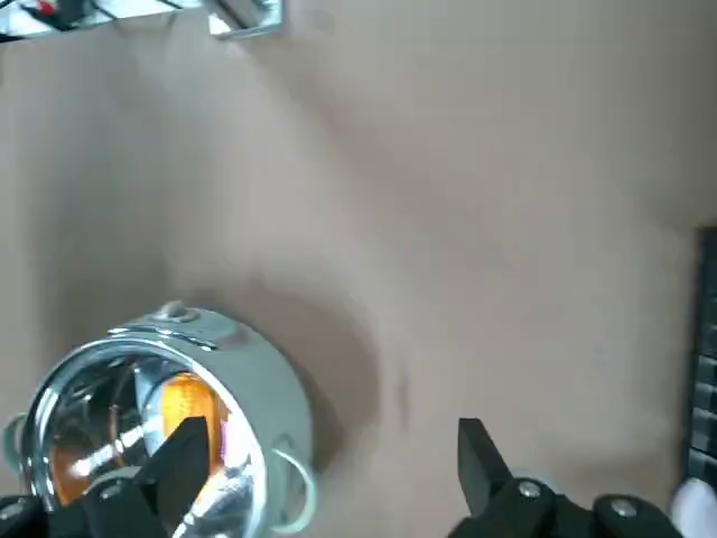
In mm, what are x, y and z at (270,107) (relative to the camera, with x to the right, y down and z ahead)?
(-96, -177, 466)

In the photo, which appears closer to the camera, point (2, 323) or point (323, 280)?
point (323, 280)

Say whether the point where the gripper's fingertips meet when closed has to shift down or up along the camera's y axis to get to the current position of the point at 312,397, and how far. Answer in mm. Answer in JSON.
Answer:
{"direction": "down", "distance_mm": 84}

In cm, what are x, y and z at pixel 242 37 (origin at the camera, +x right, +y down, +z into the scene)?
(-12.8, -25.4, 46.8)

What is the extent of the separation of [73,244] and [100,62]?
21.9 centimetres

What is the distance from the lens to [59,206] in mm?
526

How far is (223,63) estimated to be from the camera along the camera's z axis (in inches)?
18.66

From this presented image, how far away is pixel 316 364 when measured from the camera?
1.545 ft

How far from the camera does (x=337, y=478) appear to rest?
0.474 m

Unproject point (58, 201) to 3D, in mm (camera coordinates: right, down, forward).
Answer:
(-368, -85, 526)

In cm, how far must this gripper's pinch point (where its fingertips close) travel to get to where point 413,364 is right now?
30.4

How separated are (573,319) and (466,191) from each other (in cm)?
16.2

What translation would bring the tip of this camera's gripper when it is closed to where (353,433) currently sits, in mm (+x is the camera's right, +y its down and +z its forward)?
(1, 121, 312)

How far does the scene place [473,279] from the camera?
43.3 centimetres

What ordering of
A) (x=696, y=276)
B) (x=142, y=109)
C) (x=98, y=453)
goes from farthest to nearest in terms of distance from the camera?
(x=142, y=109) > (x=98, y=453) > (x=696, y=276)

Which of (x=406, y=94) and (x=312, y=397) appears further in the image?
(x=312, y=397)

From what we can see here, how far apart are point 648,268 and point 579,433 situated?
171 mm

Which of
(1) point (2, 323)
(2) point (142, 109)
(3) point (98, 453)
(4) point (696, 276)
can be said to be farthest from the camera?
(1) point (2, 323)

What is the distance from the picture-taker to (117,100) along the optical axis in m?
0.503

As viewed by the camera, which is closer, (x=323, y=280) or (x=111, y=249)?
(x=323, y=280)

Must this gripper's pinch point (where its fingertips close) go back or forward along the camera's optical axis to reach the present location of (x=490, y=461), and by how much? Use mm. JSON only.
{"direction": "back", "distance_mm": 45}

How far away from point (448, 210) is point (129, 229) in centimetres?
36.8

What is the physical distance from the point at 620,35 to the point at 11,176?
69.5 cm

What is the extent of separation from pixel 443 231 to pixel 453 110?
0.393 ft

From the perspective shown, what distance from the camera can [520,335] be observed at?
1.402ft

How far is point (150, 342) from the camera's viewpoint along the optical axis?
362mm

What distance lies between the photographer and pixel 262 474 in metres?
0.343
